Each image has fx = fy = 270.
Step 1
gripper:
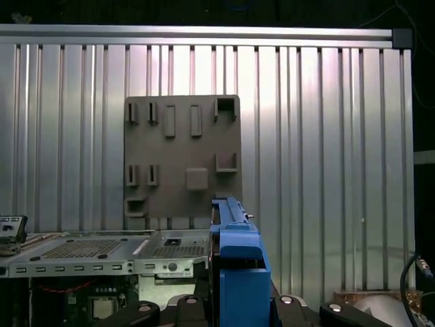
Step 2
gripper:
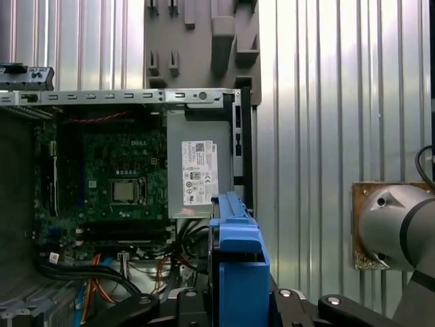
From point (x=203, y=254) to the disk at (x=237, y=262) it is 37.4 cm.
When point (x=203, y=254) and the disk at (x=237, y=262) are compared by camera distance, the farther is point (x=203, y=254).
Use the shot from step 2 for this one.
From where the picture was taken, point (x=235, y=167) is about 31.9 cm away.
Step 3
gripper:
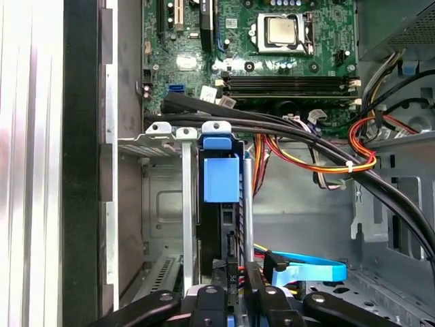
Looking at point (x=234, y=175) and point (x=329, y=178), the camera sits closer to point (x=234, y=175).
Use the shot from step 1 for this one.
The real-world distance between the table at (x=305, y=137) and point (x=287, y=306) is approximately 42.6 cm.
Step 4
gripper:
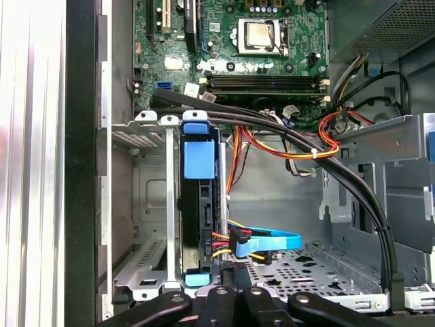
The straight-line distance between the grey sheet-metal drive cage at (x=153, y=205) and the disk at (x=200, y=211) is 15.9 cm.
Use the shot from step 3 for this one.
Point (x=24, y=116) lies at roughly 31.2 cm from the camera.
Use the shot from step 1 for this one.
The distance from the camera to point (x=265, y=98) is 49.4 cm.
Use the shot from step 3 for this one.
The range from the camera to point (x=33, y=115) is 31.2 cm.
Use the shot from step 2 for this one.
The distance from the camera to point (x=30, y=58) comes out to 48.0 cm.
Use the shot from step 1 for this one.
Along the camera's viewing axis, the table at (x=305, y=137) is 49.4 cm out.
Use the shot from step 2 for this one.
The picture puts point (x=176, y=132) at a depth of 32.7 cm.
